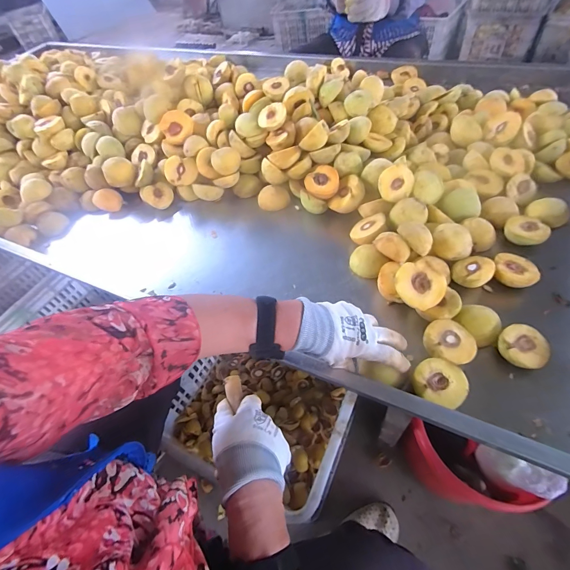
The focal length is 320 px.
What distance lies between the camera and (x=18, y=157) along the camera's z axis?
0.853 meters

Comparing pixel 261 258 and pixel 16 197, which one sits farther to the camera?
pixel 16 197

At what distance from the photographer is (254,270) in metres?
0.623

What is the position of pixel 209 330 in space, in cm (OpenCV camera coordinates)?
(-8.2, 5.0, 35.2)

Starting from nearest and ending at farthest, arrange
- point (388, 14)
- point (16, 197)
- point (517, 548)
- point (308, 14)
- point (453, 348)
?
point (453, 348) < point (517, 548) < point (16, 197) < point (388, 14) < point (308, 14)

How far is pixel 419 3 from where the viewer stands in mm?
1071

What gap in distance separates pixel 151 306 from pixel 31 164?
0.803 meters

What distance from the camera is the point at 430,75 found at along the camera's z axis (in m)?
1.009

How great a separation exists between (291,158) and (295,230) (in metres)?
0.155

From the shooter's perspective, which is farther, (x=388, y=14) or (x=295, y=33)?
(x=295, y=33)

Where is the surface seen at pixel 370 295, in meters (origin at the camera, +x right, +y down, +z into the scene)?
(0.148, 0.017, 0.559)

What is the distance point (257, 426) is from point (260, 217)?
465 millimetres

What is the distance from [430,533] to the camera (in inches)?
25.19

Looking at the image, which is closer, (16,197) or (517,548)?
(517,548)

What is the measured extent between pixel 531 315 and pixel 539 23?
1807 millimetres

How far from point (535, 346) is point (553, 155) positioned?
471 millimetres

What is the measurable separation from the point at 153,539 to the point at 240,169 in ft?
2.257

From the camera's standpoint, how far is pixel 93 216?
31.04 inches

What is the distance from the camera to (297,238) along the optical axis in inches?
26.32

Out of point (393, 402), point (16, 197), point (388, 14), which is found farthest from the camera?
point (388, 14)

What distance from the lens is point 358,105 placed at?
69.5 cm

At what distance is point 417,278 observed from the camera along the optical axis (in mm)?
483

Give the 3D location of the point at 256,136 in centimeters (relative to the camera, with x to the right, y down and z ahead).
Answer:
(-6.5, -33.8, 73.3)
